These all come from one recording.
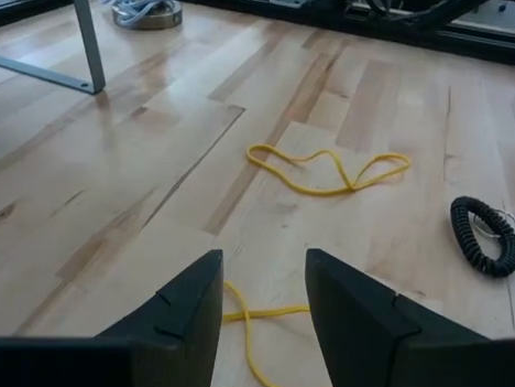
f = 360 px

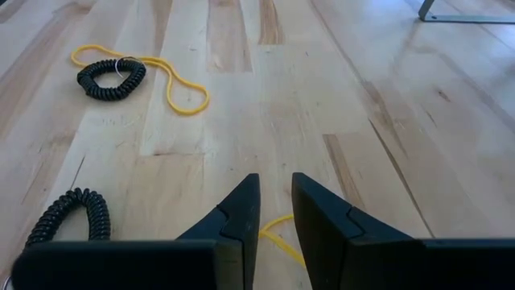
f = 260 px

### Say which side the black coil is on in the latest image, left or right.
Left

